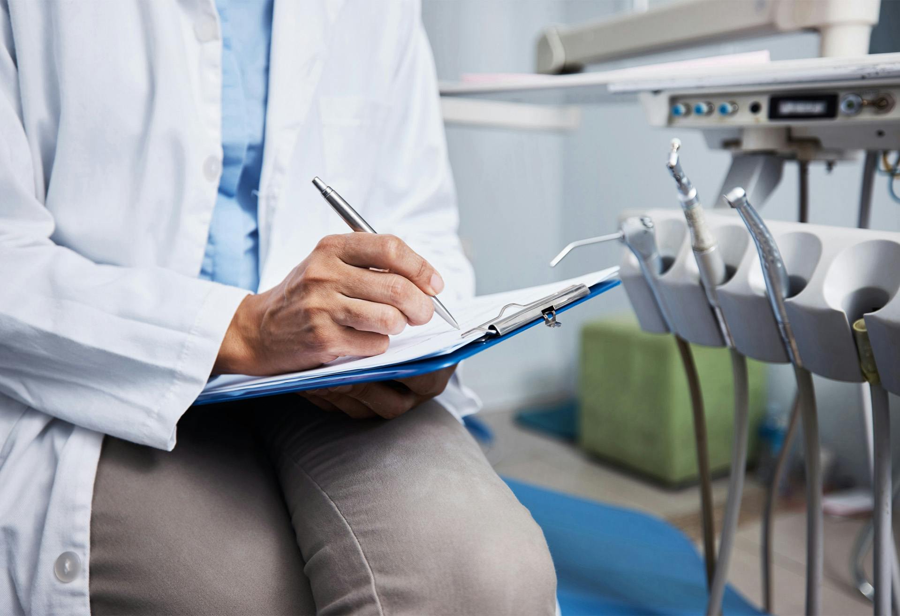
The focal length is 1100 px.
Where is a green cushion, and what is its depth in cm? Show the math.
Position in the image: (656, 401)
Endpoints: (580, 370), (755, 440)
Size in pixels = sqrt((755 - 580)^2 + (440 - 370)^2) = 188 px
Actual size ≈ 36.2 cm
Distance from the camera = focal length * actual size / size in pixels = 1100 * 36.2 / 188 = 211.8 cm
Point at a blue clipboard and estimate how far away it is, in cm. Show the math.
Position in the image: (391, 369)
Endpoints: (197, 402), (618, 283)
Size in pixels = sqrt((618 - 197)^2 + (402 - 283)^2) = 437 px
Actual size ≈ 25.7 cm
Distance from the camera = focal length * actual size / size in pixels = 1100 * 25.7 / 437 = 64.7 cm
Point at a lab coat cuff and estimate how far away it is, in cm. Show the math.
Position in the image: (194, 362)
Endpoints: (156, 447), (230, 286)
Size in pixels = sqrt((230 - 156)^2 + (447 - 286)^2) = 177 px
Actual size ≈ 12.0 cm
Distance from the camera = focal length * actual size / size in pixels = 1100 * 12.0 / 177 = 74.6 cm
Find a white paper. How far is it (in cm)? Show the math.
Position in the image: (419, 336)
Endpoints: (203, 390), (617, 271)
Size in pixels = sqrt((617 - 203)^2 + (390 - 271)^2) = 431 px
Actual size ≈ 28.7 cm
Distance from the camera = focal length * actual size / size in pixels = 1100 * 28.7 / 431 = 73.2 cm
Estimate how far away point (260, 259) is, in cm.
90.2
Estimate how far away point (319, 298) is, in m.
0.706
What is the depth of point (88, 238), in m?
0.825
